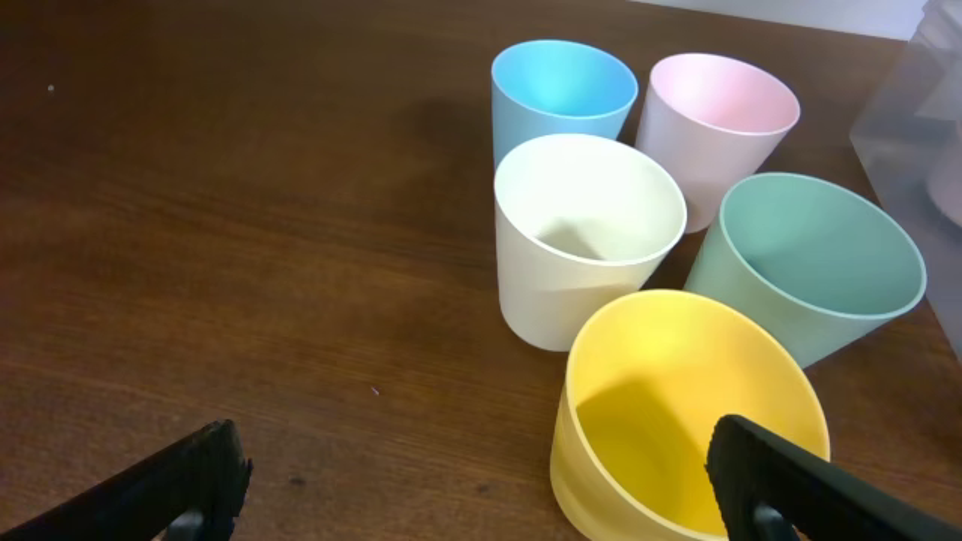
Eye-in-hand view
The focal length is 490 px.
Query: What is the forward (approach-axis) distance from the jaw tips to the blue cup seen at (562, 84), in centimeters? Format: JSON
Result: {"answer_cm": 23.3}
Query: What is the forward (approach-axis) distance from the jaw tips to the yellow cup seen at (677, 362), in centimeters? Format: JSON
Result: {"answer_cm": 7.9}
Query: What is the forward (approach-axis) distance from the jaw tips to the pink cup seen at (723, 95), in centimeters? Format: JSON
Result: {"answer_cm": 22.8}
Query: What is the forward (approach-axis) distance from the jaw tips to the teal cup seen at (809, 262), in centimeters? Format: JSON
Result: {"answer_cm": 13.9}
Query: In image terms, is the blue cup seen at (562, 84) left of the end effector? Format: JSON
Result: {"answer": false}
Query: To line the hand up with the pink cup seen at (723, 95), how far left or right, and how far up or down, in centimeters? Format: JSON Positive means right and up.
Result: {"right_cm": 14.0, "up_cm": 4.0}
